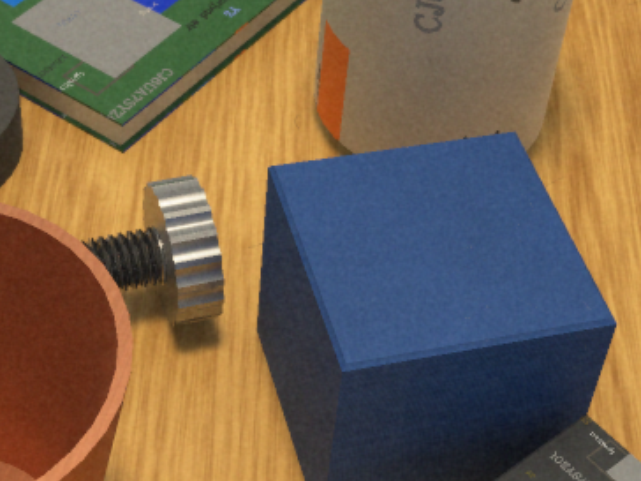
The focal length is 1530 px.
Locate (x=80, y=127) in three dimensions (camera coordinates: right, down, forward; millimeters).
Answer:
(-72, -34, 458)

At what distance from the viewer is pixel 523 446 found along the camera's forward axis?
36.6 centimetres

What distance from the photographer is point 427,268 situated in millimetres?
344

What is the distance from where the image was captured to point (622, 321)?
423 mm

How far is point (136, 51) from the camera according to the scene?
18.38 inches

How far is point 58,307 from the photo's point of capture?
0.332 m

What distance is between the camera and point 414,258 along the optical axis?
34.6 cm

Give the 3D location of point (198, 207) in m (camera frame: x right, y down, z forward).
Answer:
(-0.031, -0.009, 0.387)

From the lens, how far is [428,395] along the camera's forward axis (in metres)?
0.339

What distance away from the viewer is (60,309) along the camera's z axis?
0.332 meters

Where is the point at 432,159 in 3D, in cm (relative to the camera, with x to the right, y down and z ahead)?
(2.7, -2.0, 36.9)

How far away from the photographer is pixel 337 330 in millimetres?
330
